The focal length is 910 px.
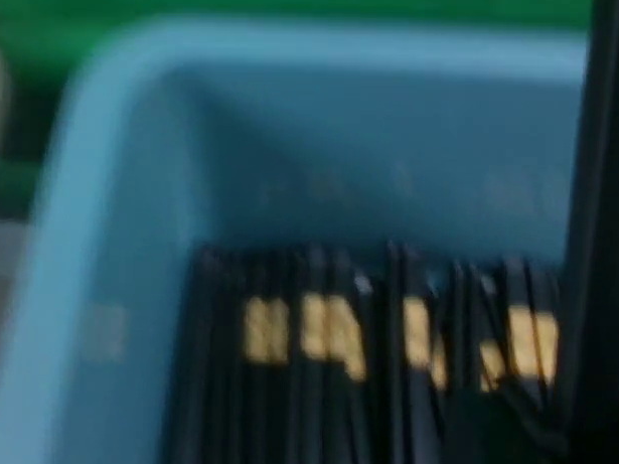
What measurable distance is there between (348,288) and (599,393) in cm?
18.2

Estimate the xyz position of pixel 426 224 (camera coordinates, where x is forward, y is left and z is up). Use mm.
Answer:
(285, -36, 2)

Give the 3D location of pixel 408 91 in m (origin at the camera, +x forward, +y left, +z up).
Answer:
(0.237, -0.025, 0.036)

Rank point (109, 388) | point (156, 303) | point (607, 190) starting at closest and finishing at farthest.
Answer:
point (607, 190) → point (109, 388) → point (156, 303)

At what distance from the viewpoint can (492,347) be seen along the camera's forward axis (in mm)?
276

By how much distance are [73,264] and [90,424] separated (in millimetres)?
36

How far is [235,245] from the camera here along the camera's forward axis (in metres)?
0.290

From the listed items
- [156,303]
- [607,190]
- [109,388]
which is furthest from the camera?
[156,303]

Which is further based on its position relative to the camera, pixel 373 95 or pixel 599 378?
pixel 373 95

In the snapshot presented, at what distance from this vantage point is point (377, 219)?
0.929ft

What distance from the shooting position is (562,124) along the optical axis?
0.809 feet

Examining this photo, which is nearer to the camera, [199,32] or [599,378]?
[599,378]

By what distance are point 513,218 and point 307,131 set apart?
0.073 meters

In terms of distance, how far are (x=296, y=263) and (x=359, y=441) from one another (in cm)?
5.9

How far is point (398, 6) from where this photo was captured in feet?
0.799

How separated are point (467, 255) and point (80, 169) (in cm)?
13.4

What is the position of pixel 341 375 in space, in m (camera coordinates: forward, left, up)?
(0.264, -0.009, -0.041)

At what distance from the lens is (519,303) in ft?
0.925

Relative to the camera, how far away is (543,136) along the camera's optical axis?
0.824 ft

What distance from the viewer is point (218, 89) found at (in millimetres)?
238

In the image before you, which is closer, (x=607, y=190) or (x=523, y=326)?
(x=607, y=190)

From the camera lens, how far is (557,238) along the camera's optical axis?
0.948 ft

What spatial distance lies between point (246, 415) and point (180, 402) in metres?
0.019
